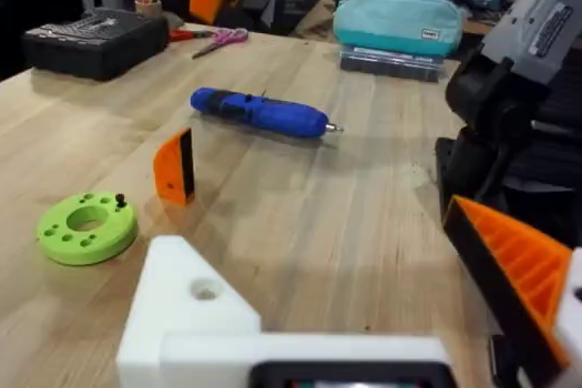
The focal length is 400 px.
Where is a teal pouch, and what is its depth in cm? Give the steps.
Pixel: (406, 22)
Opposite edges: (335, 14), (462, 29)
Apparent span = sqrt((462 - 335)^2 + (29 - 14)^2) = 128 px
Actual span: about 23.1 cm
Distance = focal length * actual span / apparent span = 400 * 23.1 / 128 = 72.2 cm
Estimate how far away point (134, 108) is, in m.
0.625
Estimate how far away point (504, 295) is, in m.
0.164
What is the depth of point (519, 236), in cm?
19.0
